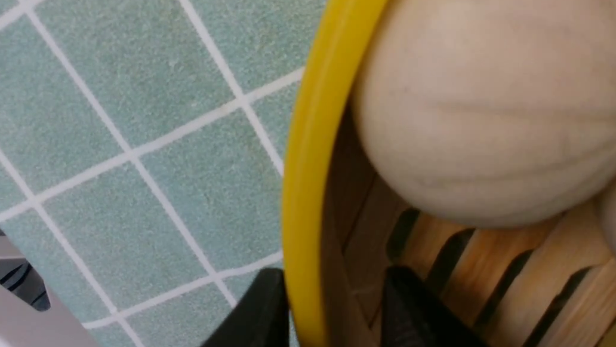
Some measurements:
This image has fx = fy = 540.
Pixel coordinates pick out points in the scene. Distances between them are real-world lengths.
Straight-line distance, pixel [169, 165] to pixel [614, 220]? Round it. about 5 in
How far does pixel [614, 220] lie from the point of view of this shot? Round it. about 3 in
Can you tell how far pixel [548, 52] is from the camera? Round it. about 3 in
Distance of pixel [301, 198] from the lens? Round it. about 3 in
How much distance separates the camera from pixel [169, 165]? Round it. about 6 in
